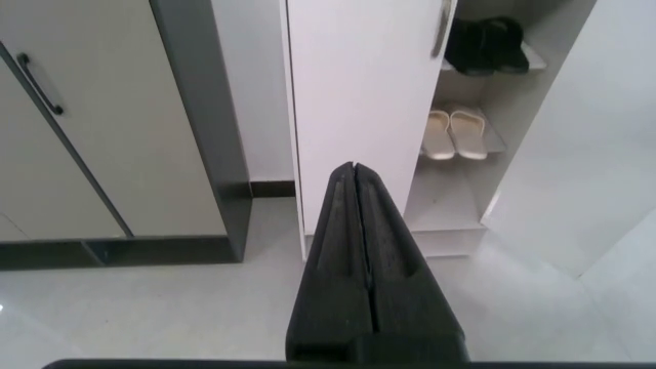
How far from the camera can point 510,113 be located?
856 millimetres

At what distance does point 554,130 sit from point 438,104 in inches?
13.60

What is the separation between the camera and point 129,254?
104.3cm

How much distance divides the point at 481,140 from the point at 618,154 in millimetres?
288

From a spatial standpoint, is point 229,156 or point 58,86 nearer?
point 58,86

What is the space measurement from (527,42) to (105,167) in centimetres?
103.8

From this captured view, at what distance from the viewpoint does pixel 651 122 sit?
622 millimetres

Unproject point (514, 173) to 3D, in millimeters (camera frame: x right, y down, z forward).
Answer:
(481, -44, 853)

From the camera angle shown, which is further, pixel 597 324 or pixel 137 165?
pixel 597 324

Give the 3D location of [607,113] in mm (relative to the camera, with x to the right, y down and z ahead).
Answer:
(561, -155, 659)

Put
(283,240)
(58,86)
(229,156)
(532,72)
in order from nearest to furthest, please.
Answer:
(58,86)
(532,72)
(229,156)
(283,240)

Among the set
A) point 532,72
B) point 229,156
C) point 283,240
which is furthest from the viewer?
point 283,240

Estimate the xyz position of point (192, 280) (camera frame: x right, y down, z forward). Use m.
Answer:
(-0.422, 0.282, 1.052)

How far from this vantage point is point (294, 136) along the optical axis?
0.730m

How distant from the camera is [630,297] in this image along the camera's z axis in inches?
40.45

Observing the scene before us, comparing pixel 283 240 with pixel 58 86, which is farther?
pixel 283 240

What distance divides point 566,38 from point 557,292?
772 mm

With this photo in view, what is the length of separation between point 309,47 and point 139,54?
0.977ft

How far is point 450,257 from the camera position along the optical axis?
1.118 meters

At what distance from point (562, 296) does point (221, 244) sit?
1.064 m

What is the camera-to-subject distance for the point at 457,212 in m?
1.051

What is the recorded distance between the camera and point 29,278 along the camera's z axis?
1.049 m

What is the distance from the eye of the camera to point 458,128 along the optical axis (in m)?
0.922
